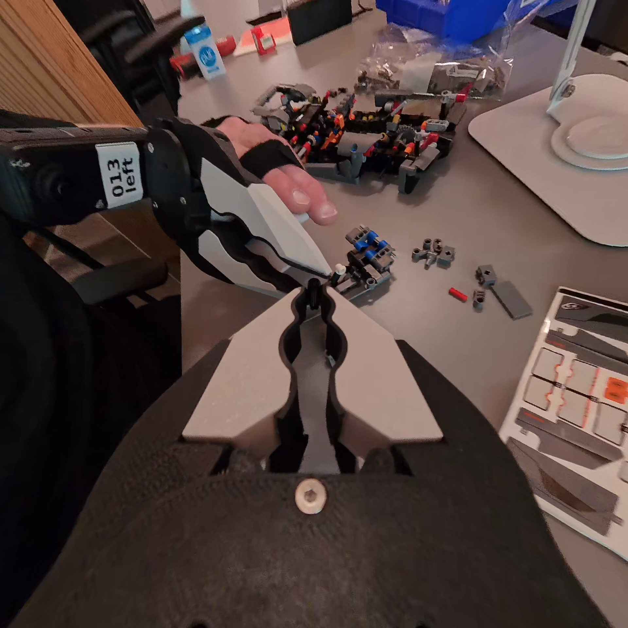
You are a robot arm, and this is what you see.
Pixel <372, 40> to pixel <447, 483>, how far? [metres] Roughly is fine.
Around 0.69 m
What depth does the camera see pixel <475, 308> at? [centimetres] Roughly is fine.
Around 22 cm
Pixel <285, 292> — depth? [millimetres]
Around 159 mm
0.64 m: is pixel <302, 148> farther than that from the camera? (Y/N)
N
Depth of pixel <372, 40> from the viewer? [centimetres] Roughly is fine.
Around 48 cm
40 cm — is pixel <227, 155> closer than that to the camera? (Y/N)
Y
